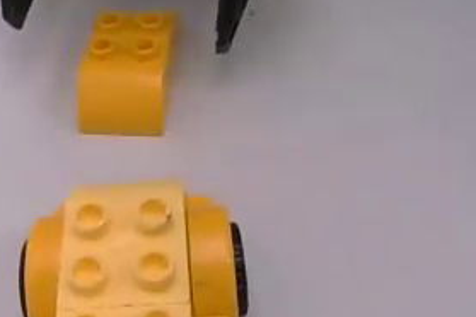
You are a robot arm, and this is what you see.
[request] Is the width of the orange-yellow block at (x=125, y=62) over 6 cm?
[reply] nope
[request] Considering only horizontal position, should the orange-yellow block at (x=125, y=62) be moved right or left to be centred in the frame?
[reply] right
